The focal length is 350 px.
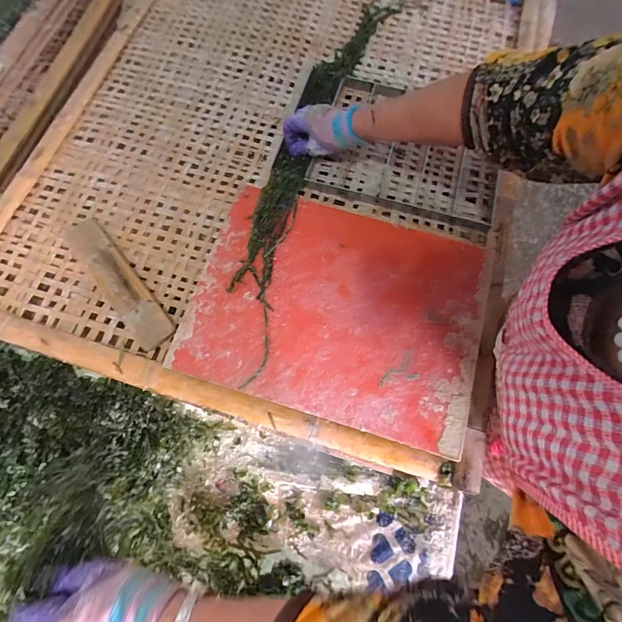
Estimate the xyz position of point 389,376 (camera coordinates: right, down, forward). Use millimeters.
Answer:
(105, 88, 464)

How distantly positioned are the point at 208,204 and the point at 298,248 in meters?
0.17

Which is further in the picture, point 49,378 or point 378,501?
point 49,378

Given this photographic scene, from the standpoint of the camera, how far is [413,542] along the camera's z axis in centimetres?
48.2

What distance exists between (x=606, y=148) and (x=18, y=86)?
911mm

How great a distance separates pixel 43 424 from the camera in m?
0.49

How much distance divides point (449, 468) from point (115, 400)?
495 millimetres

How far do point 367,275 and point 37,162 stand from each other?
58.7 cm

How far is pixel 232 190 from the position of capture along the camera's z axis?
580 millimetres

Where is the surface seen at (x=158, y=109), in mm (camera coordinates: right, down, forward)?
(-282, -374, 642)

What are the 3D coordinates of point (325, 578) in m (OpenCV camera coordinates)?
(0.020, 0.381, 0.492)

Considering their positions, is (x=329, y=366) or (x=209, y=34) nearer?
(x=329, y=366)

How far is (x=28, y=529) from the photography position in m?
0.44

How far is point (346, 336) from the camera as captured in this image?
480 millimetres

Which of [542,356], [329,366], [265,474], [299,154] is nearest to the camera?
[542,356]

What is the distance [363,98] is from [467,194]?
0.927 ft

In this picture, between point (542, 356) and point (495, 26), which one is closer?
point (542, 356)

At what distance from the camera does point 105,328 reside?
50.3 centimetres

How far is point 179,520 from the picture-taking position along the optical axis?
1.709ft

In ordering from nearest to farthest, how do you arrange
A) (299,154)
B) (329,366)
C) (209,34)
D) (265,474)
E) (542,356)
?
(542,356), (329,366), (265,474), (299,154), (209,34)

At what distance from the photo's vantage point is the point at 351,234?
0.53 meters

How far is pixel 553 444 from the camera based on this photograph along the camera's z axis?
0.849 ft

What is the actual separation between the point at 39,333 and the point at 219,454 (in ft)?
1.02
